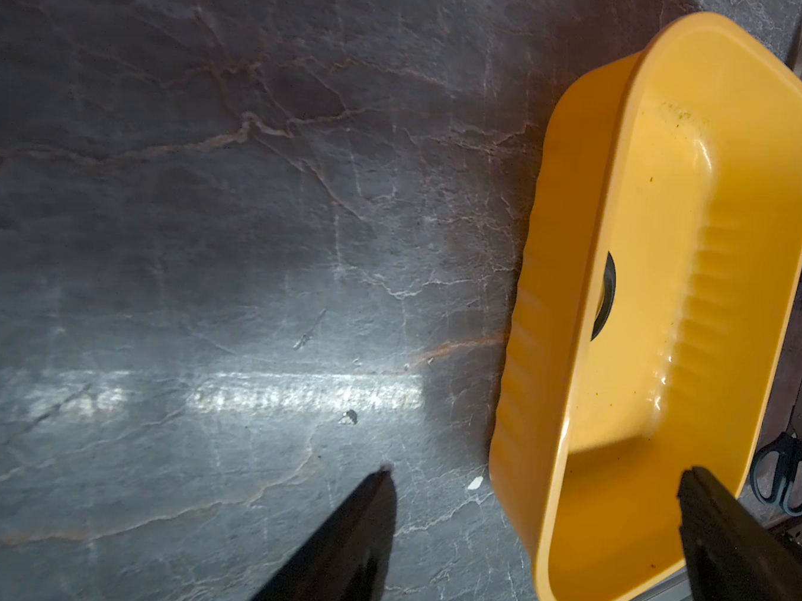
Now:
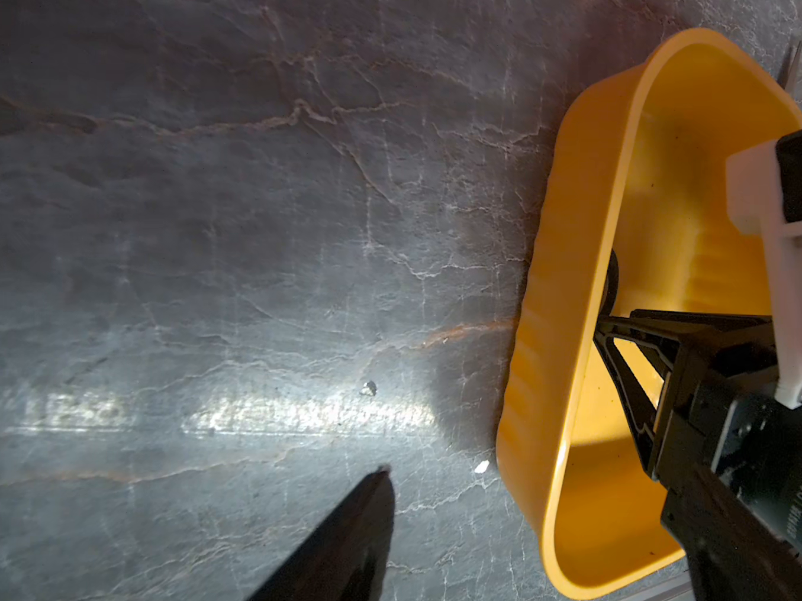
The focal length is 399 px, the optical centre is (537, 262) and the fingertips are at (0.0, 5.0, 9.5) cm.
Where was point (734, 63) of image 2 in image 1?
[740, 49]
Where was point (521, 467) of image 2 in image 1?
[511, 484]
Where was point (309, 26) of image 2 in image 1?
[252, 26]
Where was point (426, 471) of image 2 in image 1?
[416, 493]
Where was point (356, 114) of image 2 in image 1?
[315, 125]
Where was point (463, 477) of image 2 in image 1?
[455, 495]
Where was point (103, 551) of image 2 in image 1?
out of view
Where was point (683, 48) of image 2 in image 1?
[684, 37]
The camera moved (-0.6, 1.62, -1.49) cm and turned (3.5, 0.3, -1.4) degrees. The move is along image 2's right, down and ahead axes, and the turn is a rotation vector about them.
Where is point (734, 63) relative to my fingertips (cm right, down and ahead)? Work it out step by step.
Match in image 1: (740, 49)
Lens distortion: small
Without the rotation = (740, 49) rotated by (-3.5, -0.3, 1.4) degrees = (736, 85)
Disparity in y = 85 − 63 = 22 px
Pixels from centre = 85 − 262 = -177 px
Depth = (focal length × move down − pixels from centre × move ahead) / disparity = (399 × 1.62 − (-177) × (-1.49)) / 22 = (646.38 − 263.73) / 22 = 382.65 / 22 = 17.4 cm
Right of the camera ≈ 8.6 cm
Down from the camera ≈ -8.2 cm
Offset = (right, down, depth) − fingertips = (8.6, -8.2, 17.4) − (0.0, 5.0, 9.5) = (8.6, -13.2, 7.9) cm
Between the fingers? no
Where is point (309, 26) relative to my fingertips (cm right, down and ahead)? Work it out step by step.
Match in image 1: (252, 26)
Lens distortion: small
Without the rotation = (252, 26) rotated by (-3.5, -0.3, 1.4) degrees = (264, 50)
Disparity in x = 264 − 309 = -45 px
Pixels from centre = 264 − 537 = -273 px
Depth = (focal length × move right − pixels from centre × move ahead) / disparity = (399 × (-0.6) − (-273) × (-1.49)) / (-45) = (-239.4 − 406.77) / (-45) = -646.17 / (-45) = 14.4 cm
Right of the camera ≈ -8.3 cm
Down from the camera ≈ -8.0 cm
Offset = (right, down, depth) − fingertips = (-8.3, -8.0, 14.4) − (0.0, 5.0, 9.5) = (-8.3, -13.0, 4.9) cm
Between the fingers? no
